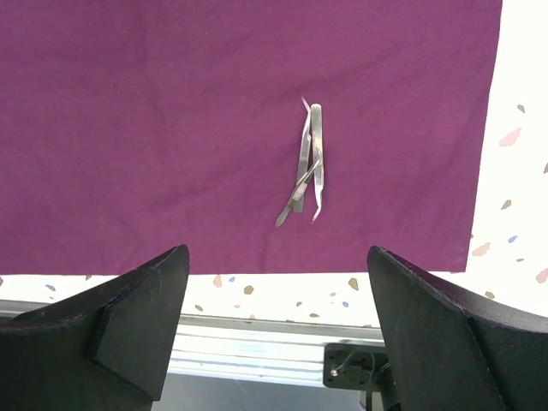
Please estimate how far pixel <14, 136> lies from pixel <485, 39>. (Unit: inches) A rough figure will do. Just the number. 19
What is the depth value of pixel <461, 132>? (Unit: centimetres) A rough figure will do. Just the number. 31
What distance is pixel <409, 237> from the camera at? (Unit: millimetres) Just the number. 360
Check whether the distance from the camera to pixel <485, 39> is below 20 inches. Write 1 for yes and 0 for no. 1
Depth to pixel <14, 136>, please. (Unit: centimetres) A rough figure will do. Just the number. 37
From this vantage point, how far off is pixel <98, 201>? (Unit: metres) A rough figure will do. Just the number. 0.39
